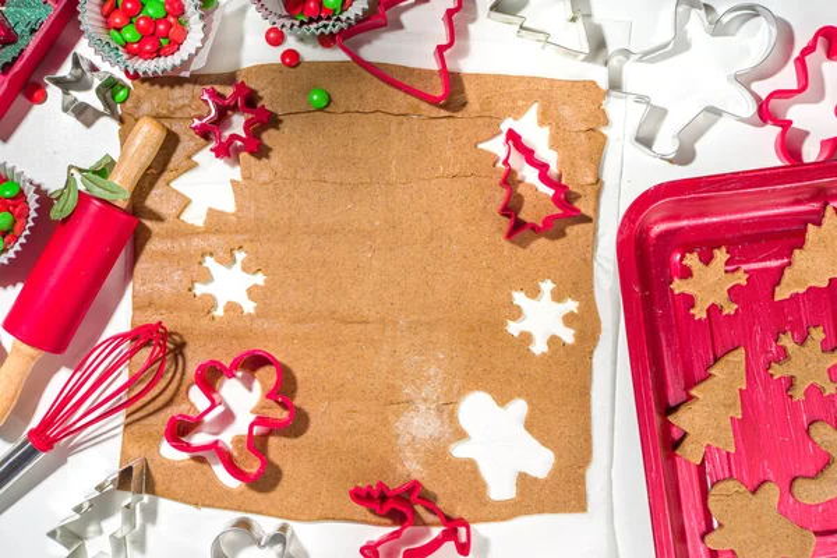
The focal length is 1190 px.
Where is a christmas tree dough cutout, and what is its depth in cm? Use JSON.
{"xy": [712, 409], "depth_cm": 73.1}
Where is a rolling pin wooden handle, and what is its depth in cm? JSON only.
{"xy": [137, 155], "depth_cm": 72.1}
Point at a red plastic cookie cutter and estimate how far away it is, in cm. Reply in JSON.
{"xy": [253, 428], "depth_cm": 71.6}
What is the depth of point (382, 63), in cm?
75.3
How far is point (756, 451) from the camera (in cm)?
73.6
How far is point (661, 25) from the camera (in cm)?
75.1
